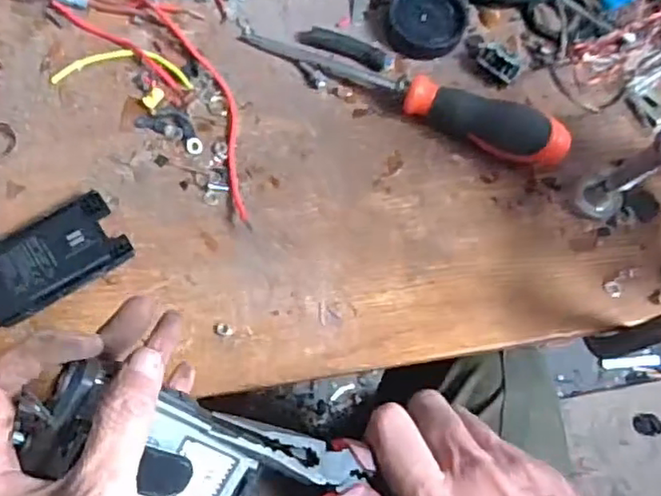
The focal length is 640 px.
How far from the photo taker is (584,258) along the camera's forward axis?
1.385ft

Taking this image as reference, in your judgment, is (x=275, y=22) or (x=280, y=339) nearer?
(x=280, y=339)

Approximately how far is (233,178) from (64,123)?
0.12 m

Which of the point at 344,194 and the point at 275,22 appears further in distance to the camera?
the point at 275,22

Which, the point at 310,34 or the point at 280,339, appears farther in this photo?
the point at 310,34

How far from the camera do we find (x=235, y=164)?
41.1 centimetres

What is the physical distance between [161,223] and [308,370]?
0.13m

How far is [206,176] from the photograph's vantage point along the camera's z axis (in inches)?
16.00

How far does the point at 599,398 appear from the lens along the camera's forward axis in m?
1.16

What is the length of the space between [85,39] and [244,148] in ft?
0.45

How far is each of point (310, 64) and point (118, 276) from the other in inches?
7.57

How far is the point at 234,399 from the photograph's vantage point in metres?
1.13

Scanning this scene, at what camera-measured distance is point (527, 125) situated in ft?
1.34

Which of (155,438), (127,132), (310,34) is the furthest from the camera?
(310,34)

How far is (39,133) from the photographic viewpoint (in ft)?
1.33

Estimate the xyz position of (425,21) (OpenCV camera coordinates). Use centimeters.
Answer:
(6.1, -15.2, 46.5)

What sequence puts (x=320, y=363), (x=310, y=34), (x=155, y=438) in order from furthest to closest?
1. (x=310, y=34)
2. (x=320, y=363)
3. (x=155, y=438)

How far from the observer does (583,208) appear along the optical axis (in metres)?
0.43

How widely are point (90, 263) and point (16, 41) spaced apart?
0.18 metres

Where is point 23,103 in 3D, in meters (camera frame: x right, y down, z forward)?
(-0.204, -0.096, 0.410)

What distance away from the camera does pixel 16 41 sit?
0.42 m

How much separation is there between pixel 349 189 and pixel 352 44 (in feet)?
0.35

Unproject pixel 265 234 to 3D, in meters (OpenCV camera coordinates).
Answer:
(-0.041, -0.008, 0.399)
